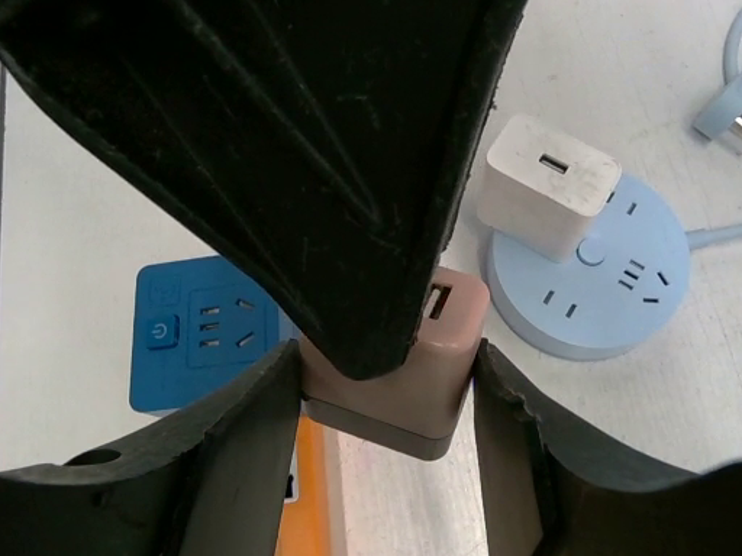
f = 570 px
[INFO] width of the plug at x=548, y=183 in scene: 5 cm
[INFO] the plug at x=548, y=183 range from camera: 24 cm
